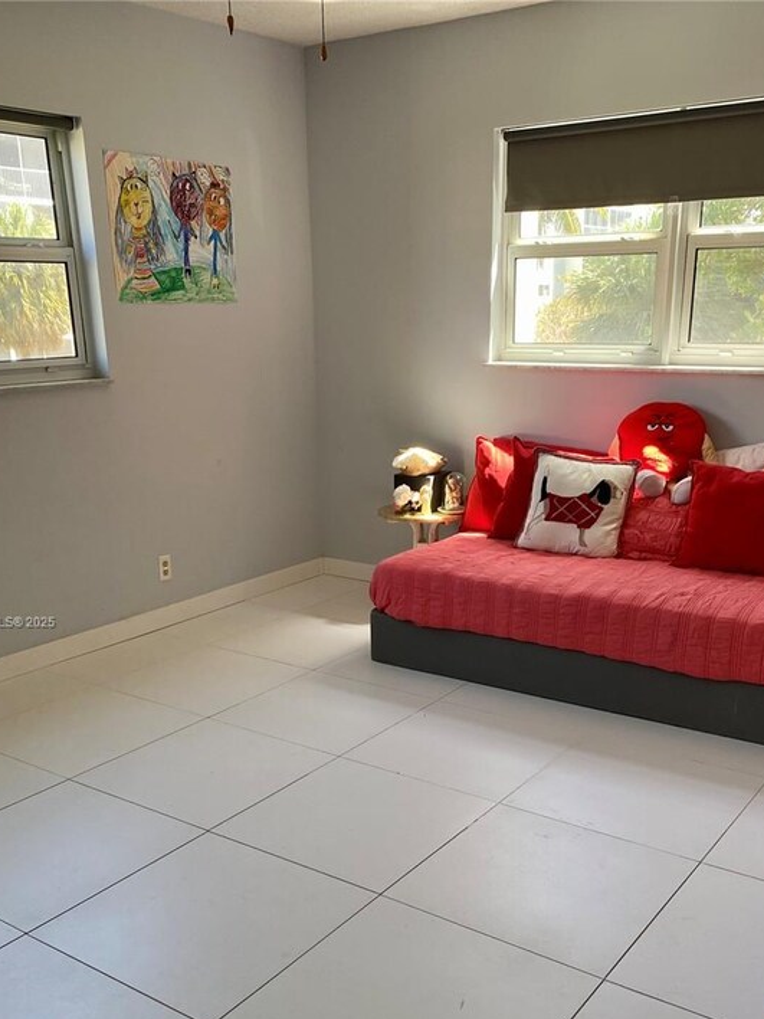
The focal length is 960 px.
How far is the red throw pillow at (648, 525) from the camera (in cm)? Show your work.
Edges: (622, 529), (682, 529)
True span ≈ 24.0 cm
Span in pixels = 682 - 622 = 60 px
Distance from the camera = focal length * true span / span in pixels = 960 * 24.0 / 60 = 384.0 cm
